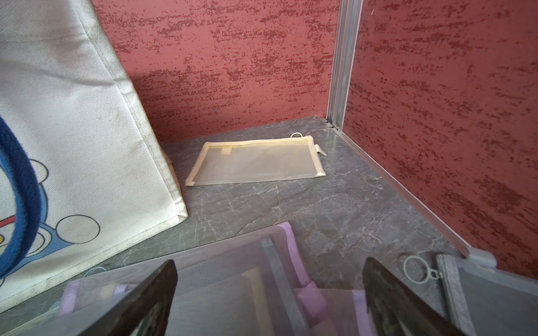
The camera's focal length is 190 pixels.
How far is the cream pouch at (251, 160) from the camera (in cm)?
34.8
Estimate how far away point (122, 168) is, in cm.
20.2
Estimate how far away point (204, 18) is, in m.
0.350
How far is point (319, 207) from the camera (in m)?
0.263
